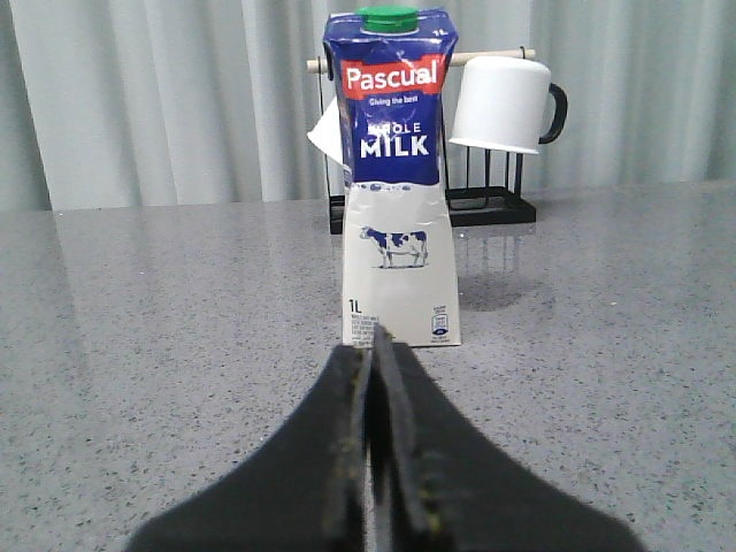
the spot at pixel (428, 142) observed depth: 30.1cm
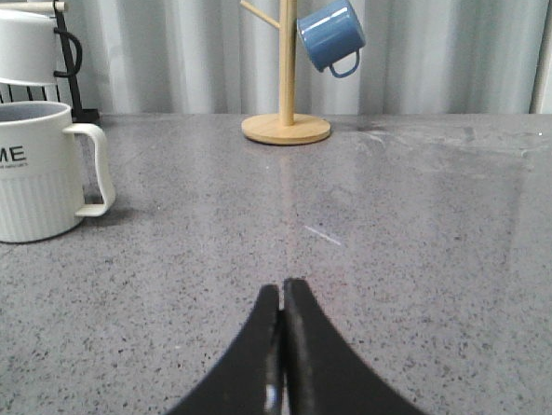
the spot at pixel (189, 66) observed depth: 75.7cm
